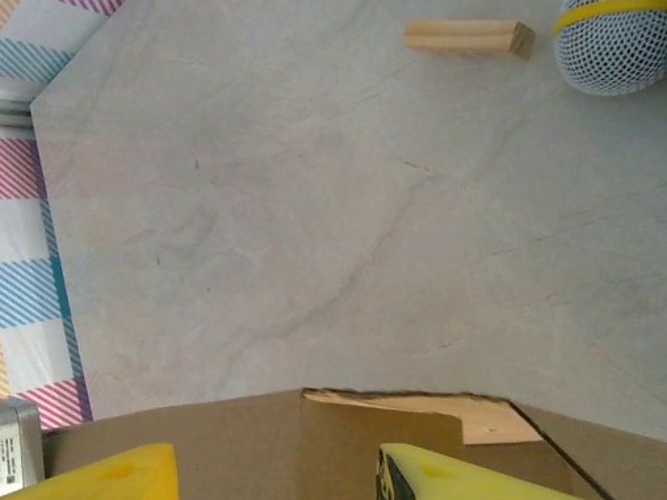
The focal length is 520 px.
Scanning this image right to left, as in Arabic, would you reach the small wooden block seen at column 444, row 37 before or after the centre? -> before
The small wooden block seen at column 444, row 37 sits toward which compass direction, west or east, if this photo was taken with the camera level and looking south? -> west
